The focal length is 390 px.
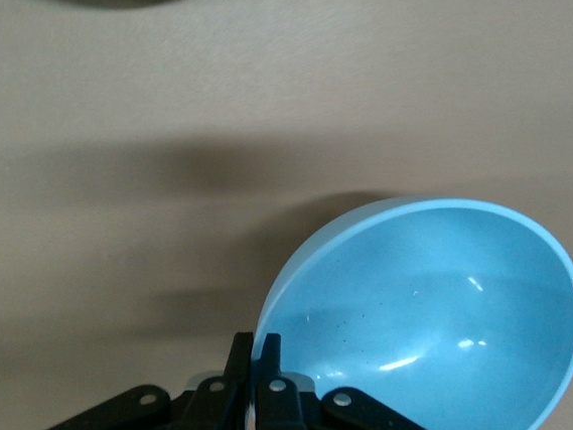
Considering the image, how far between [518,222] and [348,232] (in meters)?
0.062

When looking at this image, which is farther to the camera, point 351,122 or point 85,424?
point 351,122

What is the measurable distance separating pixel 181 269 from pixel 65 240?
5.8 cm

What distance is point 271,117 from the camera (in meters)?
0.184

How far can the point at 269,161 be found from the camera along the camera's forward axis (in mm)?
190

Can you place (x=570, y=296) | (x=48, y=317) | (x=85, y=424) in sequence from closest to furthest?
(x=85, y=424) → (x=570, y=296) → (x=48, y=317)

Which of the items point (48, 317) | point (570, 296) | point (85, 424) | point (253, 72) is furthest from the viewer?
point (48, 317)

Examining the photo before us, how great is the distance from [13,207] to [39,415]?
12.2 cm

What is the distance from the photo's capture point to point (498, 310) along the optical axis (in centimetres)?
17.2

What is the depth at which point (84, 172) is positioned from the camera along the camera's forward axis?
0.181 m

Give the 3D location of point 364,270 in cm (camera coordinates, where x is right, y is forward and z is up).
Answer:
(3.5, 17.9, -2.5)

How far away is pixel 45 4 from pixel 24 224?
3.92 inches

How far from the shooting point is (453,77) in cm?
18.7

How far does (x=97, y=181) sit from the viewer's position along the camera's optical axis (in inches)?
7.22

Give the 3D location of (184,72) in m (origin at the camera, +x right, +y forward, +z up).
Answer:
(-0.046, 0.173, 0.064)

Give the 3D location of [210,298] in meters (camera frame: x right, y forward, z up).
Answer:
(-0.040, 0.207, -0.044)

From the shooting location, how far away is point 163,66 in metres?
0.172

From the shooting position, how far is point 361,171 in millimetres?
196

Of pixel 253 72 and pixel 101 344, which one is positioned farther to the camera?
pixel 101 344

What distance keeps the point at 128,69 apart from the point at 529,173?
8.13 inches

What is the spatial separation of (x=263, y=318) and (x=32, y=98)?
14.0cm

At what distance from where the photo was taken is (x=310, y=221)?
0.201 metres

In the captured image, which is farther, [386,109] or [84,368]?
[84,368]
